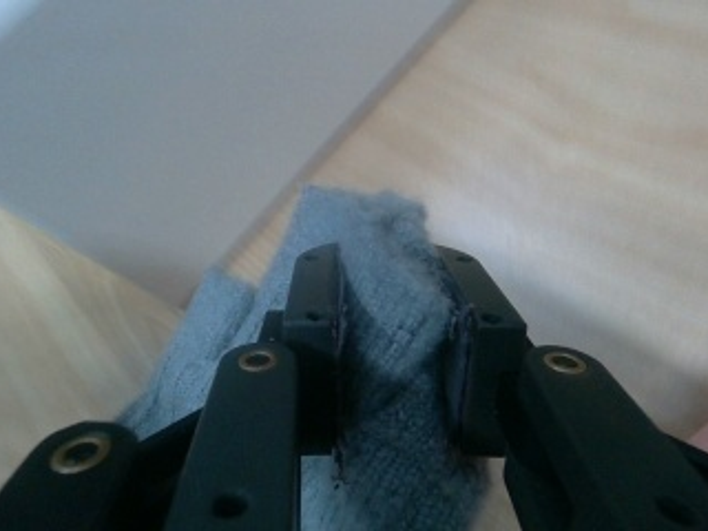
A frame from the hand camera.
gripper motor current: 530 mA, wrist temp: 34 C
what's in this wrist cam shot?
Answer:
A black two-jaw gripper has a piece of blue-grey knitted fabric between its jaws, with light wood-grain surfaces and a plain grey surface behind it.
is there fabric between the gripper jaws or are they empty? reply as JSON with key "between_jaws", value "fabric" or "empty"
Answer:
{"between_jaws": "fabric"}
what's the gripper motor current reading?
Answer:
The gripper motor current is 530 mA.
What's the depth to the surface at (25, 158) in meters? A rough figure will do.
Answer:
Close to 0.16 m.
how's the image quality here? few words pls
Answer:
Soft and slightly blurry
